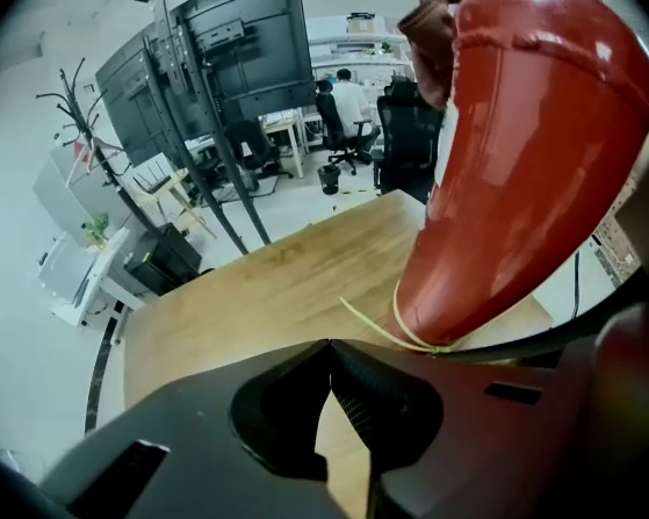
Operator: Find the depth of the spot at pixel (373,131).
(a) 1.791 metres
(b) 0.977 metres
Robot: a
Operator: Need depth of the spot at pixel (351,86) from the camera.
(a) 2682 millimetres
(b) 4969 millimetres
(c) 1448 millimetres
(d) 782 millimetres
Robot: c
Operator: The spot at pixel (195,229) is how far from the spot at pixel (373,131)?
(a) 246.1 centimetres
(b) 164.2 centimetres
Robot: a
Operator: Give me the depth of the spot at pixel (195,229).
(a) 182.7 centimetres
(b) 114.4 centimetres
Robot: a
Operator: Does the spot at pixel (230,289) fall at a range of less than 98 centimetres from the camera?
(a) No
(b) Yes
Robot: b
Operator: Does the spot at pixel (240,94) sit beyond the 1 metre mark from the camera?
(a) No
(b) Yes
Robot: a
